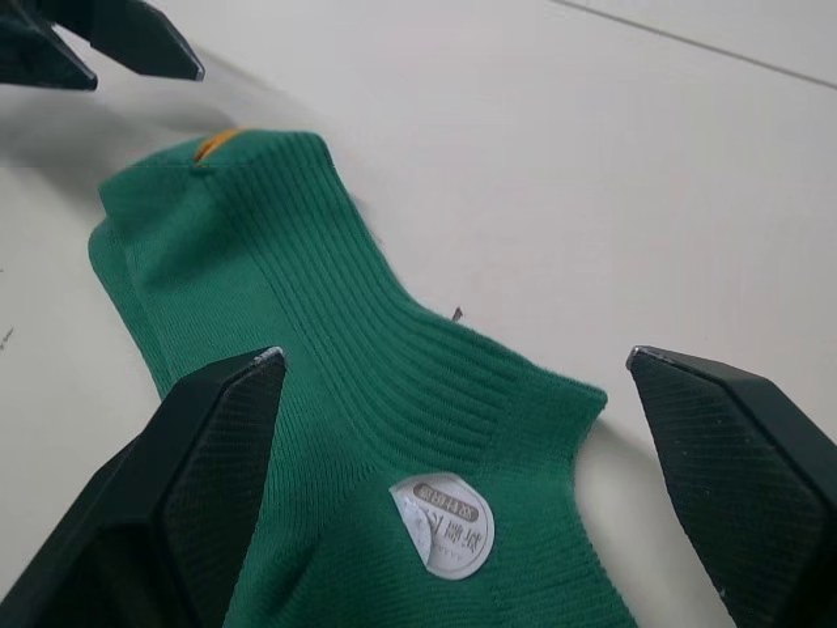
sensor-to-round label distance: 112 millimetres
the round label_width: 18 millimetres
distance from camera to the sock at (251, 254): 162 millimetres
